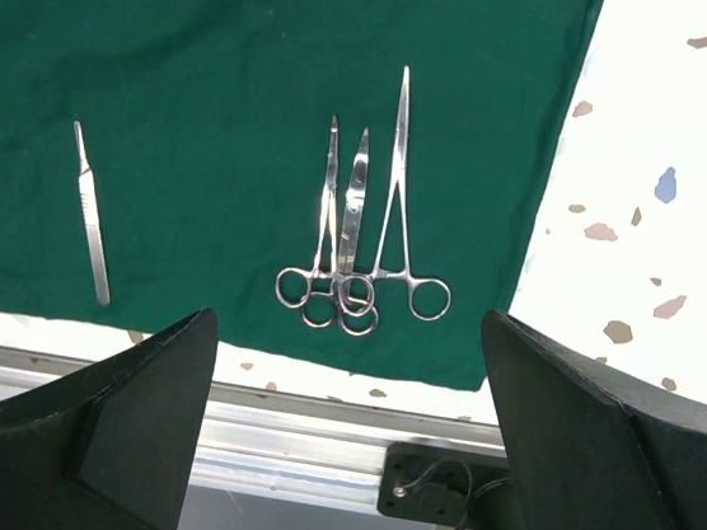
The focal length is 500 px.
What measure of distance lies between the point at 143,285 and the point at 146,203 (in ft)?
0.192

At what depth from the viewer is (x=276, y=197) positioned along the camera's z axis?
0.311 meters

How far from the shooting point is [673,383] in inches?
13.55

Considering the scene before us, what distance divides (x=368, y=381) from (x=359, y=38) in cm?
22.8

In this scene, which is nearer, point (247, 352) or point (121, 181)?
point (121, 181)

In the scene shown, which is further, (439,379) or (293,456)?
(293,456)

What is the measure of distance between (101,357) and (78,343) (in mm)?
19

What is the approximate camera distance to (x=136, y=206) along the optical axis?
32.0 centimetres

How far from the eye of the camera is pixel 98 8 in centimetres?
27.0

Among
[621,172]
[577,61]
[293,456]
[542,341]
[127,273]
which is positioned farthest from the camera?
[293,456]

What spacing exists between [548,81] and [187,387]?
0.244 m

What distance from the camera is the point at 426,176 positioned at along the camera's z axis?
0.298 metres

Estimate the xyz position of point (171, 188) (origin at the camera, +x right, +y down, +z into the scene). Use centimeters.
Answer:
(-11.5, -4.8, 31.4)

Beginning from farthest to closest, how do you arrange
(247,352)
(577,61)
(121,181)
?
(247,352), (121,181), (577,61)

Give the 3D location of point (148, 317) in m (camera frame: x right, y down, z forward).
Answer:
(-0.145, 0.037, 0.351)

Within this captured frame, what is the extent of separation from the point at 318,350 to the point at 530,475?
0.248 m

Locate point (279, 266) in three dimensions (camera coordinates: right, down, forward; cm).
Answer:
(-4.9, 0.1, 32.7)

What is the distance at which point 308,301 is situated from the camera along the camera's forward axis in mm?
335

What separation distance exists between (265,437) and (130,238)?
182mm

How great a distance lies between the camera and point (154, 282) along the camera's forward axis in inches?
13.37

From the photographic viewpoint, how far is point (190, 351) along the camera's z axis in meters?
0.125

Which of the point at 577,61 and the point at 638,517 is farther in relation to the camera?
the point at 577,61

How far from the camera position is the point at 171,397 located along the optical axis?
0.112m
